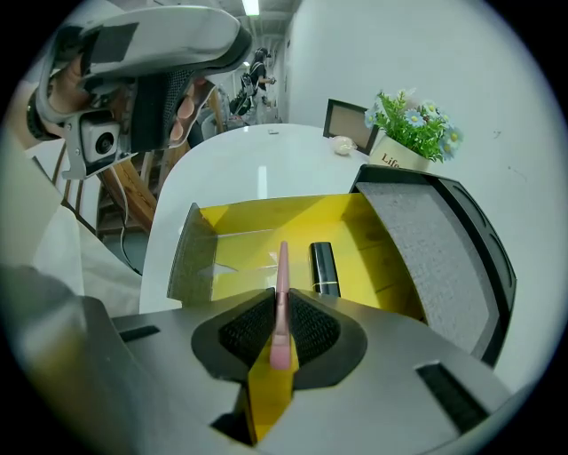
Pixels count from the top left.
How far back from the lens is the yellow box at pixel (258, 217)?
The yellow box at pixel (258, 217) sits about 5.3 inches away.
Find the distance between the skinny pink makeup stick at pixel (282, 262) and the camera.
It's roughly 4.9 inches from the lens.
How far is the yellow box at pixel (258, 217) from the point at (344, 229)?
About 3.9 inches, straight-line.
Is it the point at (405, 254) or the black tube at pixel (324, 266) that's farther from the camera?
The farther one is the black tube at pixel (324, 266).
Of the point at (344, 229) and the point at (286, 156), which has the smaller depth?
That would be the point at (344, 229).
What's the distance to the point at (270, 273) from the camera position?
It's 4.9 inches away.
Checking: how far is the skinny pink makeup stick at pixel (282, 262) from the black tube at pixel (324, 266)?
Straight line: 1.5 inches.
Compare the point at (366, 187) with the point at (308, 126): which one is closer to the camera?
The point at (366, 187) is the nearer one.
